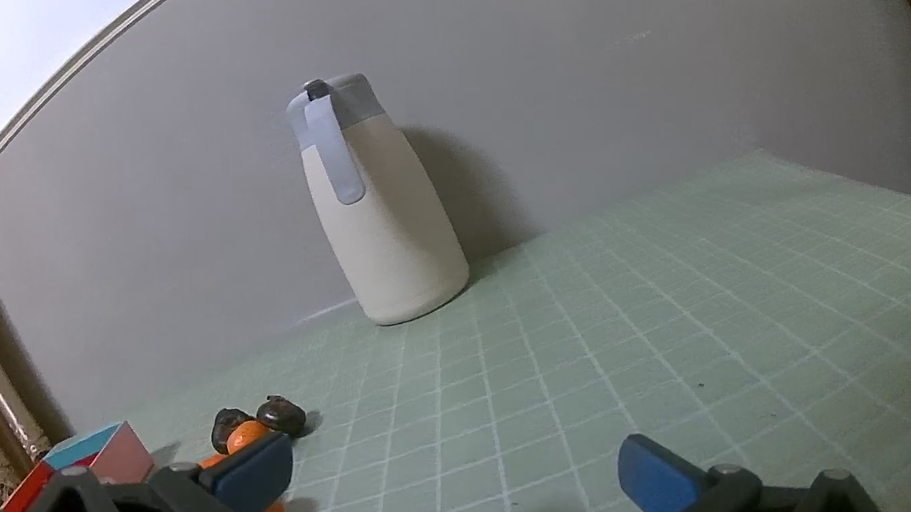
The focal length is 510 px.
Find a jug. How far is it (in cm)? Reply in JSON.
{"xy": [382, 212], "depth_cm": 48.2}
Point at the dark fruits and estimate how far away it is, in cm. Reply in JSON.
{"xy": [281, 413], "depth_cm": 38.3}
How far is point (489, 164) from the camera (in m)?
0.594
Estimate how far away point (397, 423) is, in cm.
35.2
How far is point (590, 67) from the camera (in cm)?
54.6
